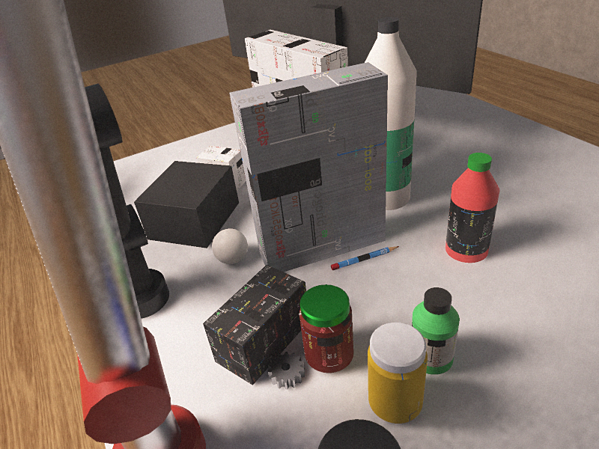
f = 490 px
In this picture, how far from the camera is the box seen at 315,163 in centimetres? about 66.3 centimeters
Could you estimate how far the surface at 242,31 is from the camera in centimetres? about 109.7 centimeters
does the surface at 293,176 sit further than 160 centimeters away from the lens no
